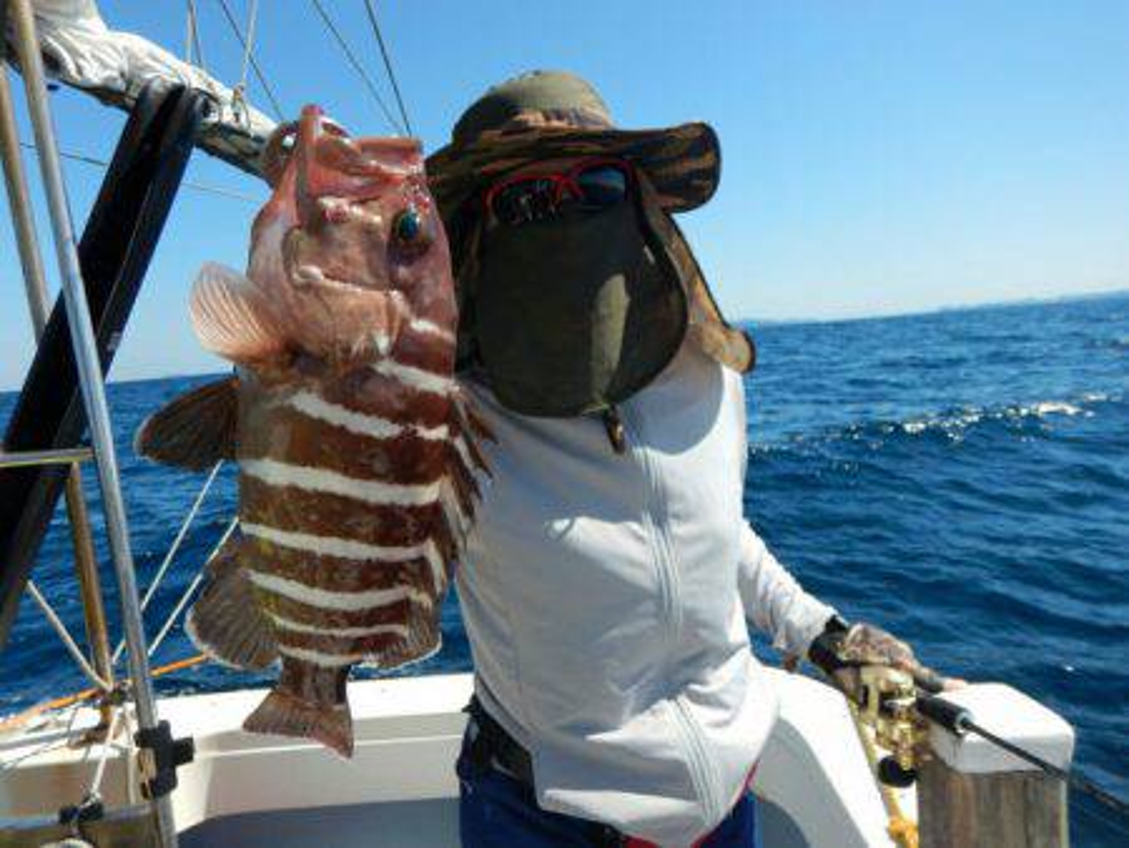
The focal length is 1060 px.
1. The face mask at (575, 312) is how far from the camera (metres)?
1.036
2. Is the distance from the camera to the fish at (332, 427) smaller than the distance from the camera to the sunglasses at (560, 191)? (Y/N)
Y
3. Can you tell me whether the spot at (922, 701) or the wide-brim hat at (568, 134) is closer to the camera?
wide-brim hat at (568, 134)
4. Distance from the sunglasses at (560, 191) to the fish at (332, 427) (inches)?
14.6
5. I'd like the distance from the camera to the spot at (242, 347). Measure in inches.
31.8
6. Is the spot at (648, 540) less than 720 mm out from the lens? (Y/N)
N
